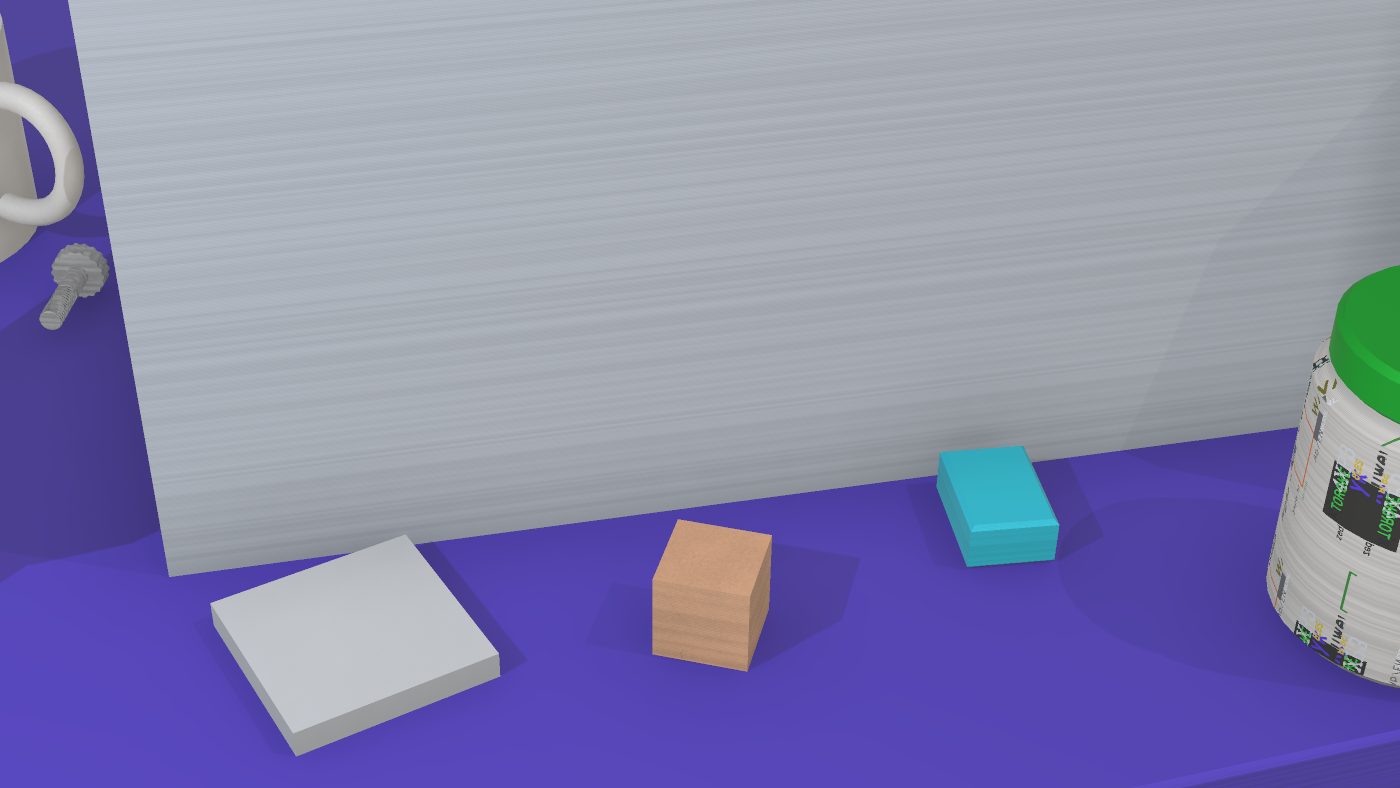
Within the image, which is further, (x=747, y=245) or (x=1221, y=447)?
(x=1221, y=447)

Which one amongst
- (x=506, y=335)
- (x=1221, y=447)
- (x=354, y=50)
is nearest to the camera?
(x=354, y=50)

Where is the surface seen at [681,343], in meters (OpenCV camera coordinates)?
(-0.006, -0.015, 0.620)

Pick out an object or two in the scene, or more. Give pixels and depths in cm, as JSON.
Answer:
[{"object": "bolt", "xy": [73, 281], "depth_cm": 73.8}, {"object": "block", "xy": [997, 506], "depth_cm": 63.3}]

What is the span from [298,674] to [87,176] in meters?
0.325

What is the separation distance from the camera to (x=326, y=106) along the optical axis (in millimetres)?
550

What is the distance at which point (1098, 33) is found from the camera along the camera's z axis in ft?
1.941

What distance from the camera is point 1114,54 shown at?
0.597 metres

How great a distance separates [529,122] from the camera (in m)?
0.566

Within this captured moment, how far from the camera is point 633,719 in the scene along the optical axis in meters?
0.579

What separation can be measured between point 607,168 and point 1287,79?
206 mm

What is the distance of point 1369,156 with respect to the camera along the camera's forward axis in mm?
639

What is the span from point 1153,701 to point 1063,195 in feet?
0.498

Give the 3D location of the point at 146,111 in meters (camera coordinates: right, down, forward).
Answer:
(-0.144, -0.074, 0.539)

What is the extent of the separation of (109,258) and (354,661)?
0.855 feet

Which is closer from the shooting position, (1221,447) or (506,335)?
(506,335)

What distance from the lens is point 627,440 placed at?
63.6 centimetres

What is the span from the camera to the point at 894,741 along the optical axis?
57.3cm
